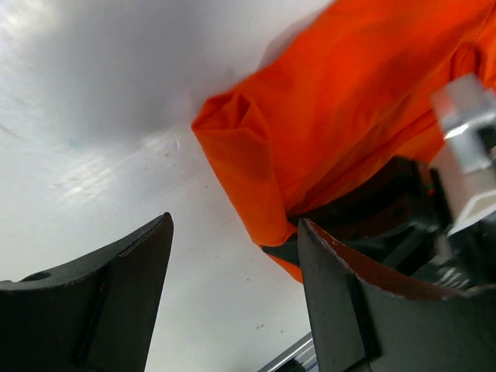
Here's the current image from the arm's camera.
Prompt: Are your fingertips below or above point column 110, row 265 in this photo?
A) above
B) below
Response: A

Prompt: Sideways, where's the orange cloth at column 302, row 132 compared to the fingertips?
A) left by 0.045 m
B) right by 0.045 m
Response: B

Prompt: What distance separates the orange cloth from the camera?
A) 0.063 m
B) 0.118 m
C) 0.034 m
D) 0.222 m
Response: D

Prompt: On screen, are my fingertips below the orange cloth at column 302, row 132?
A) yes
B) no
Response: A

